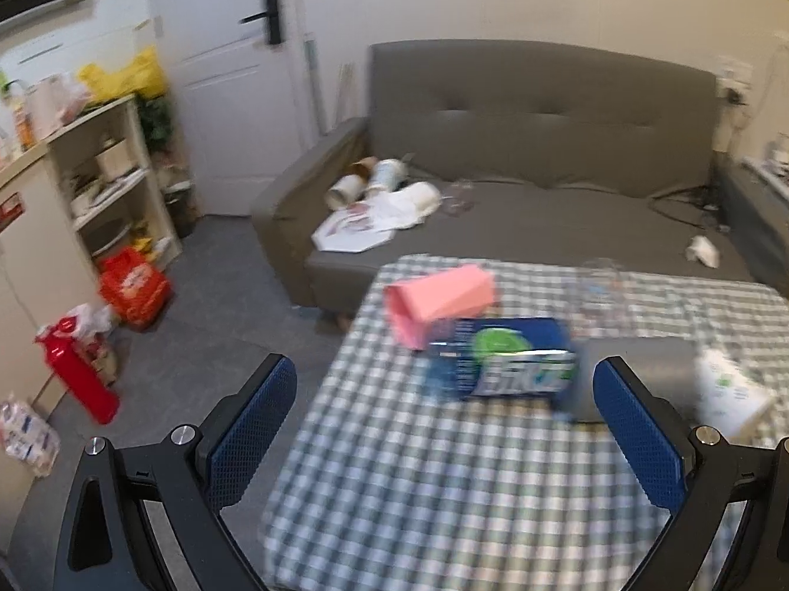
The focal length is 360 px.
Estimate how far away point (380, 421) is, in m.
0.276
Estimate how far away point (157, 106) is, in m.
1.175
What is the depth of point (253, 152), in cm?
140.4
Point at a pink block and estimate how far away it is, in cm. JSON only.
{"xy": [462, 292], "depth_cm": 33.6}
